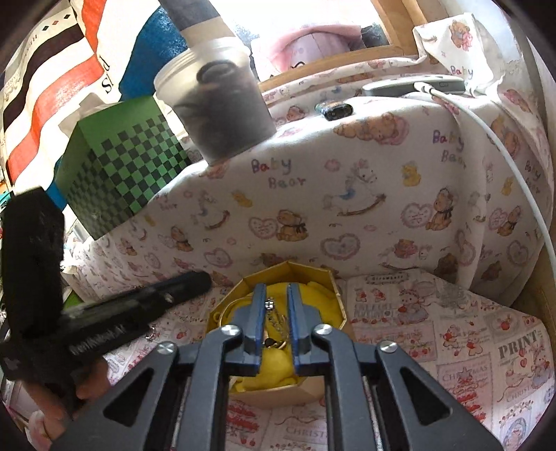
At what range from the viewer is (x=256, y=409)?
0.407 feet

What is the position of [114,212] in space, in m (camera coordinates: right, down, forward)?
(-0.192, -0.026, 0.198)

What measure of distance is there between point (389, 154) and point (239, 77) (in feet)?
0.433

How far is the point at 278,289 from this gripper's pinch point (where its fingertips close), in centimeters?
6.3

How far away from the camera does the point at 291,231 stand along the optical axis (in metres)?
0.187

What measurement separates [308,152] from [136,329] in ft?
0.473

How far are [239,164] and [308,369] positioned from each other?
0.461 ft

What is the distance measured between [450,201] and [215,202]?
20.3 cm

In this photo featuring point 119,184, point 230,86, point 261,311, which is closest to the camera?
point 261,311

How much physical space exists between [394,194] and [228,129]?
0.460 feet

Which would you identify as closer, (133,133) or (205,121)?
(205,121)

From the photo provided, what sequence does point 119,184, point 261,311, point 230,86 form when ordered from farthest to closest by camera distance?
1. point 119,184
2. point 230,86
3. point 261,311

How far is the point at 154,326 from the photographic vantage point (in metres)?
0.254

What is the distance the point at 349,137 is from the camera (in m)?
0.120

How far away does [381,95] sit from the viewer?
4.97 inches

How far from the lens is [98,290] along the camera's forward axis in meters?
0.475

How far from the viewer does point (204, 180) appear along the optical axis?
0.562ft

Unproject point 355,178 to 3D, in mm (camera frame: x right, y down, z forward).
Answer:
(53, -38, 134)

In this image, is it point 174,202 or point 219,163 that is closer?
point 219,163

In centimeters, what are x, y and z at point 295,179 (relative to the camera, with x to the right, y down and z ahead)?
(1.3, -3.8, 14.6)

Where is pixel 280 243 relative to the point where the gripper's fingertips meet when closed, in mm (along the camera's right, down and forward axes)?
(2, -28, 69)

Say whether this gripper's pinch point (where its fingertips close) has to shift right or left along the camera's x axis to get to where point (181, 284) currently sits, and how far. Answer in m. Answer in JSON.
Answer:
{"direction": "left", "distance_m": 0.067}

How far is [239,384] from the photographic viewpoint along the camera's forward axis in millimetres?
105

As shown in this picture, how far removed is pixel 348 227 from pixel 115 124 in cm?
27.2

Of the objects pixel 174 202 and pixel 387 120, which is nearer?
pixel 387 120

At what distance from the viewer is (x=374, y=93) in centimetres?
13.0

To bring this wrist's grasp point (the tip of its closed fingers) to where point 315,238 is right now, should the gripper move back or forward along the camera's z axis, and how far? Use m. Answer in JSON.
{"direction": "forward", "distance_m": 0.056}
